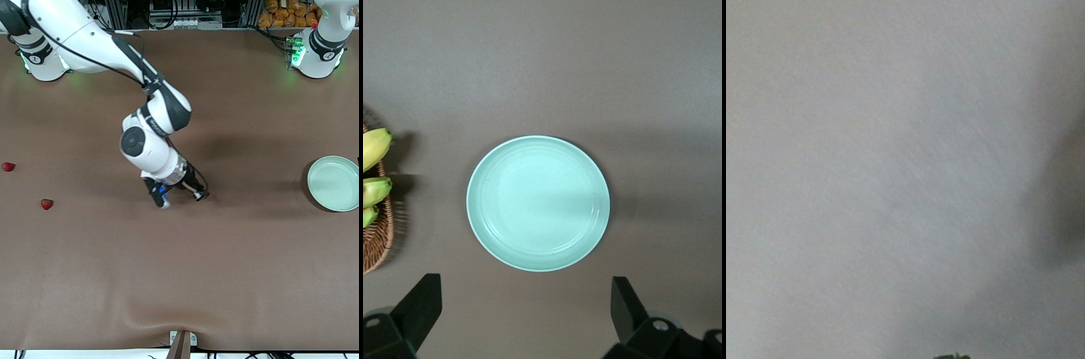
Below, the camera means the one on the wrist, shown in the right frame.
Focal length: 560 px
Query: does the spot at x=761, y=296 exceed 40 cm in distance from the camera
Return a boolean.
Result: false
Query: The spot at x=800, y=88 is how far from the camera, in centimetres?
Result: I'd estimate 21.5 cm.
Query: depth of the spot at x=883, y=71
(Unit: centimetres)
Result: Roughly 19.9 cm from the viewpoint.
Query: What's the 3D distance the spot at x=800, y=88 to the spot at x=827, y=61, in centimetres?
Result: Straight line: 1.7 cm.
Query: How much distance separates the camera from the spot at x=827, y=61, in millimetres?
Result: Around 206 mm.
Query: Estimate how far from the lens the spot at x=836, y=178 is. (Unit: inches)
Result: Close to 8.8 in.
